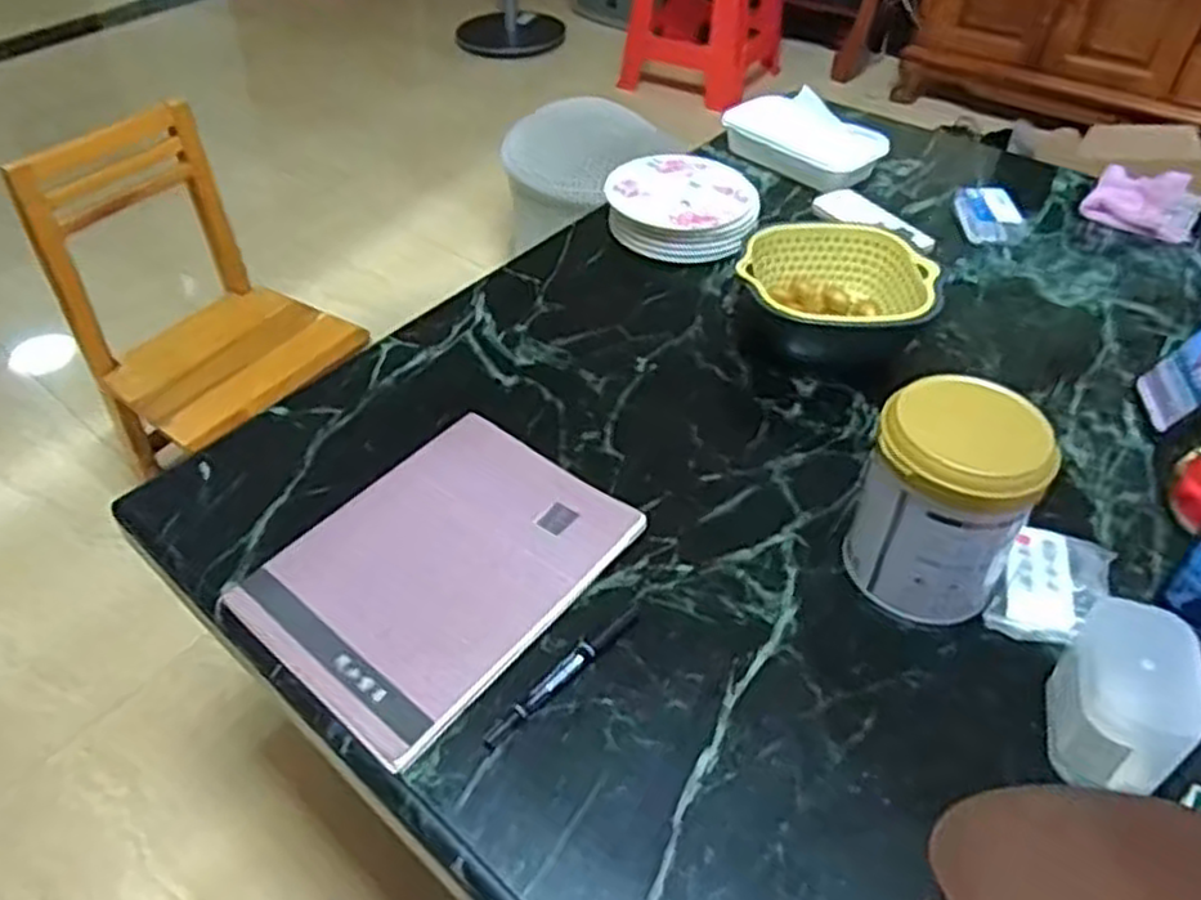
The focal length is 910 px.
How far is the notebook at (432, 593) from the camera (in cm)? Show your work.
Edge pixels: (305, 688), (540, 453)
True size ≈ 24.3 cm
Size in the image = √((540 − 305)² + (688 − 453)²) = 332 px
Depth = focal length × true size ÷ size in the image = 910 × 24.3 ÷ 332 = 66.6 cm
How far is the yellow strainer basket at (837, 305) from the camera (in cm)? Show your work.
Edge pixels: (739, 295), (941, 295)
True size ≈ 18.7 cm
Size in the image = 941 − 739 = 202 px
Depth = focal length × true size ÷ size in the image = 910 × 18.7 ÷ 202 = 84.2 cm
